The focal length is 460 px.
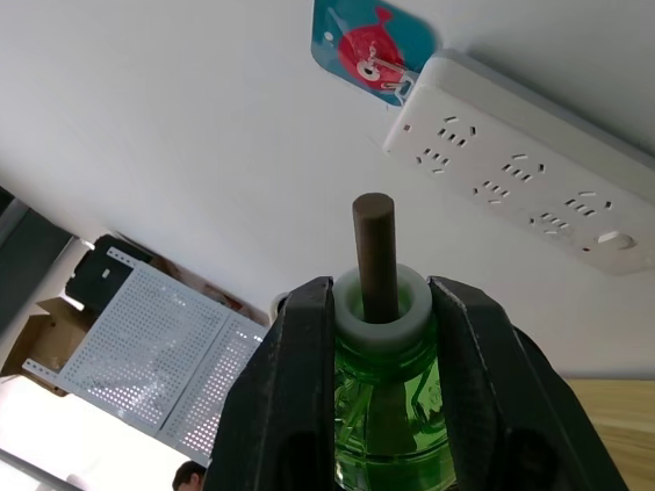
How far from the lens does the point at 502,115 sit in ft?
0.71

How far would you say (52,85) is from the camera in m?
0.57

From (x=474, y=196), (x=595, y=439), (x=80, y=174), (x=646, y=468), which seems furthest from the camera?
(x=80, y=174)

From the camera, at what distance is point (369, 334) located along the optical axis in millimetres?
86

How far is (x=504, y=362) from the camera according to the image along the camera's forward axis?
0.07m

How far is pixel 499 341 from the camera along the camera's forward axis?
6.9 centimetres

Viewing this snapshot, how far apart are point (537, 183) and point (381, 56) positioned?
112 millimetres

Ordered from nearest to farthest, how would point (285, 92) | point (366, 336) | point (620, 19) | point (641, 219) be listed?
point (366, 336) → point (620, 19) → point (641, 219) → point (285, 92)

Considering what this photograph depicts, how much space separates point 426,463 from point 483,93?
0.18 meters

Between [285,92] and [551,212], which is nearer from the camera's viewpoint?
[551,212]

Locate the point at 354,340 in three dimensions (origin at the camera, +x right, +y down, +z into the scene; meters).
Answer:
(0.005, 0.018, 0.087)

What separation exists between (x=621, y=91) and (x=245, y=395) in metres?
0.23

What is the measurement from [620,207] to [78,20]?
1.422 ft

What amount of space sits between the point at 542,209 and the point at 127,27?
1.105 ft

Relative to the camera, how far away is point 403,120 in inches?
9.79

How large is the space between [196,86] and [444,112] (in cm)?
24.4

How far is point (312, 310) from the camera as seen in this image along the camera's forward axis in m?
0.08

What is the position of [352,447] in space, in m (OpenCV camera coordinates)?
(0.006, 0.044, 0.099)

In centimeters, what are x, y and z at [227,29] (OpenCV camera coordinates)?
(-6.6, -14.3, 30.0)

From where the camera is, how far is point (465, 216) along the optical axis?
363mm

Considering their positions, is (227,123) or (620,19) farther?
(227,123)

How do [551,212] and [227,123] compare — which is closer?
[551,212]

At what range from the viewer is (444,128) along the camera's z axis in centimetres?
24.0
